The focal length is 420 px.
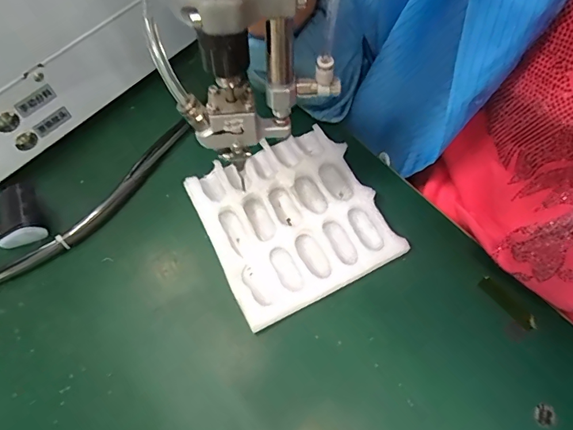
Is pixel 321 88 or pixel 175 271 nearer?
pixel 321 88

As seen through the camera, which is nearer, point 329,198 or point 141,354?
point 141,354

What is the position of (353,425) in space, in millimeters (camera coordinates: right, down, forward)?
(44, 139, 281)

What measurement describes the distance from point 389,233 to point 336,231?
41mm

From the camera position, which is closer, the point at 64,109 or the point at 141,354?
the point at 141,354

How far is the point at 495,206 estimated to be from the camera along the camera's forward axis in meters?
0.343

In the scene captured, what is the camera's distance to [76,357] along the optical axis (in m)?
0.302

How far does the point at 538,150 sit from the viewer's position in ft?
0.902

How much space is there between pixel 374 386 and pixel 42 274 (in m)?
0.262

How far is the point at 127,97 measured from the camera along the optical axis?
38.5 cm

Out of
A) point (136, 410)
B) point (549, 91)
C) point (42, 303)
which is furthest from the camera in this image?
point (42, 303)

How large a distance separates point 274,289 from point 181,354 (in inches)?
3.15

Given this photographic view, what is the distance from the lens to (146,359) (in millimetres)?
301

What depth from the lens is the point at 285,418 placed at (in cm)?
28.4

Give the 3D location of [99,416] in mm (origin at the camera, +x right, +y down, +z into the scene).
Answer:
(-126, 136, 287)

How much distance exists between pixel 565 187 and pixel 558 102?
2.60 inches

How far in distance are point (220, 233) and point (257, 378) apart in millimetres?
108

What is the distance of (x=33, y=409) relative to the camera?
0.289 m

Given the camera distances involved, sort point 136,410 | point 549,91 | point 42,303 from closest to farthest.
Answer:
point 549,91
point 136,410
point 42,303

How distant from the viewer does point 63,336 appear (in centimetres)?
30.9

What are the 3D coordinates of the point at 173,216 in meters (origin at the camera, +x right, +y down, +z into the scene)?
(-0.092, 0.001, 0.345)

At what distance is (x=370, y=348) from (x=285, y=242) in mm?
98

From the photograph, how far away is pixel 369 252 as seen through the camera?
0.313 m
